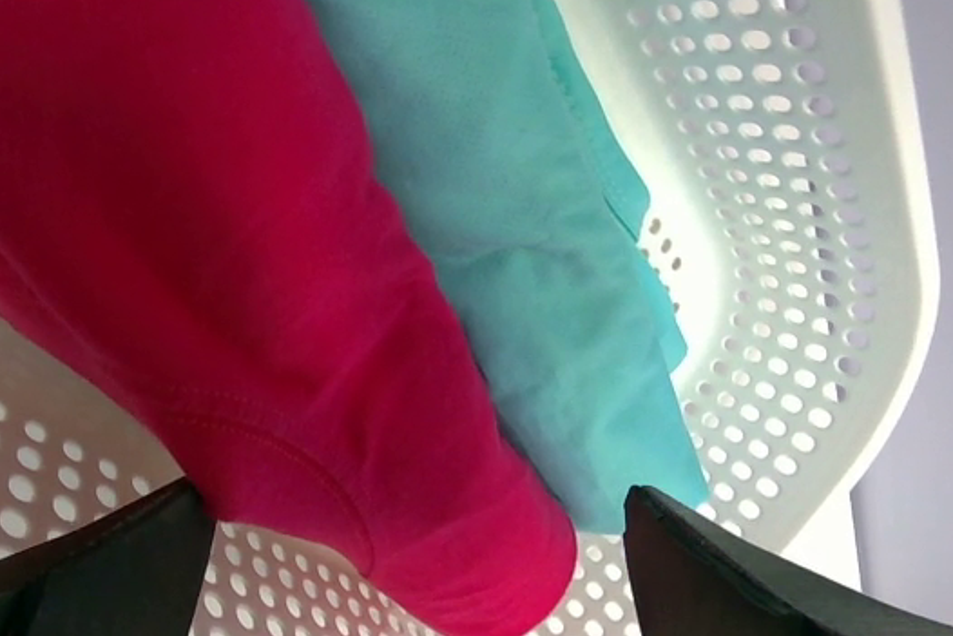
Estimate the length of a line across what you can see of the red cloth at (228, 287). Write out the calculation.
Actual size ≈ 7.6 cm
Opposite edges: (73, 366), (393, 203)
Size in pixels = √((393 - 73)² + (366 - 203)²) = 359 px
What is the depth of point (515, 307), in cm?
20.7
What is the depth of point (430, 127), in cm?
16.8
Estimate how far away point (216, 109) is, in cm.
11.6
